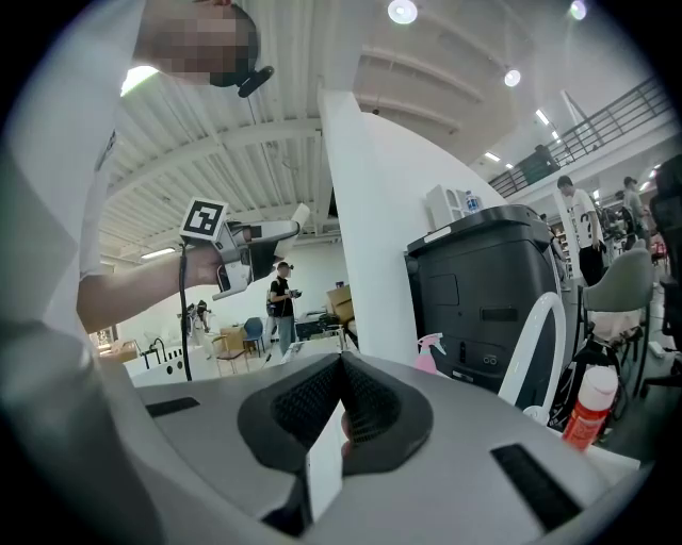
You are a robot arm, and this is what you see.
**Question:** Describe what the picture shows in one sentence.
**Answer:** A fisheye view over a grey gripper with black ridged fingers shows a person's arm holding a device with a patterned marker, in a large white indoor space with a big black container, chairs and several people in the background.

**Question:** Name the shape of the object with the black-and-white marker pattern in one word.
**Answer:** Cube

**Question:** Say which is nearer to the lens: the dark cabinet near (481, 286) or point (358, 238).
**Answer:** The dark cabinet near (481, 286)

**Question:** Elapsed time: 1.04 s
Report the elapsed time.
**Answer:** 1.04 s

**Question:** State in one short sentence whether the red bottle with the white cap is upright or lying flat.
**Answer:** The red bottle is upright, leaning slightly in the view.

